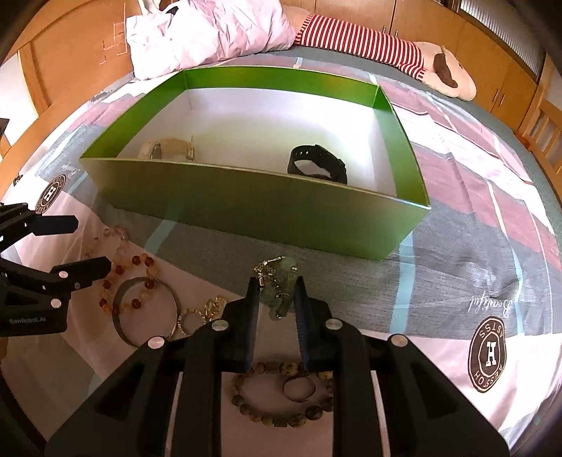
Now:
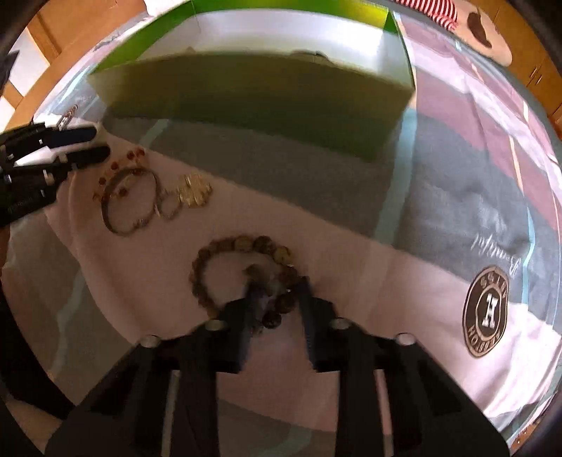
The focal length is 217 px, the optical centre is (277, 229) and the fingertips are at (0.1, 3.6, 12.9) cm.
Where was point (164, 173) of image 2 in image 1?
[180, 288]
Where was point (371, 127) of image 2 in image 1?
[383, 239]
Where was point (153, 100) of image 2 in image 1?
[157, 201]
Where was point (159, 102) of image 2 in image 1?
[161, 203]
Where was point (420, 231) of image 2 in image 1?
[426, 314]
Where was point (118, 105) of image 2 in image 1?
[113, 193]
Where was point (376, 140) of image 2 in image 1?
[388, 249]
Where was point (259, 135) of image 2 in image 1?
[273, 247]
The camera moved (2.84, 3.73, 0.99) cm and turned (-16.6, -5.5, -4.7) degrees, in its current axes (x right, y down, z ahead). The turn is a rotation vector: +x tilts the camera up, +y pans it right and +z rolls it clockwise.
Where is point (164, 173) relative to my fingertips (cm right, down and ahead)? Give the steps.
Match in image 1: (180, 288)
Lens distortion: too large to triangulate
Depth ≈ 14.5 cm
Right of the camera ≈ -8.6 cm
Down from the camera ≈ -4.2 cm
Offset = (right, down, depth) - fingertips = (-8.6, -4.2, 14.5) - (0.1, 3.6, 12.9) = (-8.7, -7.8, 1.6) cm
Is that point where the fingertips would close? no
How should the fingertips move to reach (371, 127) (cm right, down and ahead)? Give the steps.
Match in image 1: (383, 239)
Lens distortion: too large to triangulate
Depth ≈ 11.2 cm
Right of the camera ≈ 5.7 cm
Down from the camera ≈ -6.1 cm
Offset = (right, down, depth) - fingertips = (5.7, -6.1, 11.2) - (0.1, 3.6, 12.9) = (5.6, -9.7, -1.7) cm
Is that point where the fingertips would close? no
